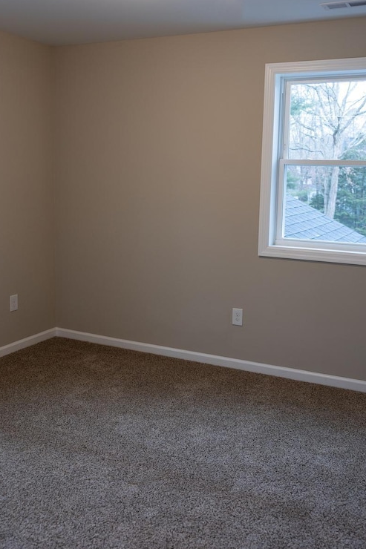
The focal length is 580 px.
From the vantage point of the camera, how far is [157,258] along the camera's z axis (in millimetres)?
4513

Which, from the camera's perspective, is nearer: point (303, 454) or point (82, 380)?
point (303, 454)

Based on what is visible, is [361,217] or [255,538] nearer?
[255,538]

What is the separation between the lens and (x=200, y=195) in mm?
4263

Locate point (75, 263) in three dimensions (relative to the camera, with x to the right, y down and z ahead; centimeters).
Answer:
(-90, -10, 488)

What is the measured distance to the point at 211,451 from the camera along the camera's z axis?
3.08m

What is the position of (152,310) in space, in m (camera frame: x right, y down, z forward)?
(-0.24, 0.28, 4.60)

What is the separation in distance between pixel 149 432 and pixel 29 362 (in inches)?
58.2

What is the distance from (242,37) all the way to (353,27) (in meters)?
0.74

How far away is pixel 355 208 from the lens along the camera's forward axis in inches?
155

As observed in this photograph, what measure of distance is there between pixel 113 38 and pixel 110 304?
81.2 inches

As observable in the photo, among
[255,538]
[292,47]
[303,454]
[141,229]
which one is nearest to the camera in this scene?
[255,538]

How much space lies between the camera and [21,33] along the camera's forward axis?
165 inches

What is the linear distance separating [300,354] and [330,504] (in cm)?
158

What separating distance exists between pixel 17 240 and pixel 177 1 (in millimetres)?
2189

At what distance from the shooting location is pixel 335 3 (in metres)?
3.28

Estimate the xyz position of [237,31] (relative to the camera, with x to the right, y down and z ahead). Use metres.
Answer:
(0.38, -1.66, 3.95)

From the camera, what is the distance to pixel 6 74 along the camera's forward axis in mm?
4263

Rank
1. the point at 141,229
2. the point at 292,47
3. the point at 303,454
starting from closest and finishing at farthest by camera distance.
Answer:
the point at 303,454, the point at 292,47, the point at 141,229

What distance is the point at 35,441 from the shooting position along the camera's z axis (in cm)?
314

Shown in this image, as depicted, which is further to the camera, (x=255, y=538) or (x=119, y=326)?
(x=119, y=326)

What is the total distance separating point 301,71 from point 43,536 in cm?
311

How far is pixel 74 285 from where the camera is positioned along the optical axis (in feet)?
16.1
